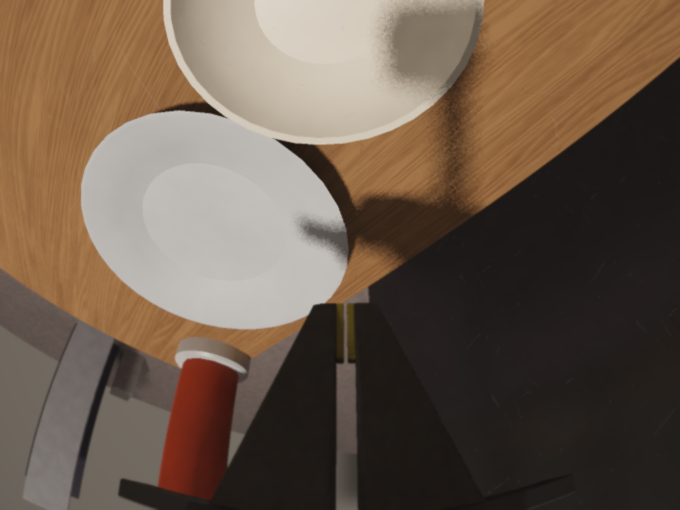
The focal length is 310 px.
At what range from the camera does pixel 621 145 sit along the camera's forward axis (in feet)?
1.34

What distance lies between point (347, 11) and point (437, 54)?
0.04 metres

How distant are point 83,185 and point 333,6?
16.8cm

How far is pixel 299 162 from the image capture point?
0.14 m

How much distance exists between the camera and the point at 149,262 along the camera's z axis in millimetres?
208

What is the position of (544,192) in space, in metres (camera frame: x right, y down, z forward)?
(0.415, -0.127, 0.534)

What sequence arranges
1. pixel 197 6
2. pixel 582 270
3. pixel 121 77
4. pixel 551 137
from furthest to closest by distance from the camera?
pixel 582 270 → pixel 551 137 → pixel 121 77 → pixel 197 6

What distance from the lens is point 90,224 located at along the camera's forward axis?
0.16 meters

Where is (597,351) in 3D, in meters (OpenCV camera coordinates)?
(0.375, 0.141, 0.333)

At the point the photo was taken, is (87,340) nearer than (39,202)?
No

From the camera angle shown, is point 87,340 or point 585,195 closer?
point 585,195

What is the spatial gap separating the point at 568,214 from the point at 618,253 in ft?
0.43

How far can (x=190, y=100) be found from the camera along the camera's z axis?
13.5 centimetres

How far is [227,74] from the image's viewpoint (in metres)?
0.11

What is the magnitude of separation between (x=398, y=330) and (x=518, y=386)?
31.4 cm

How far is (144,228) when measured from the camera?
191 millimetres

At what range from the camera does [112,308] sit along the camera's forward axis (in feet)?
0.91
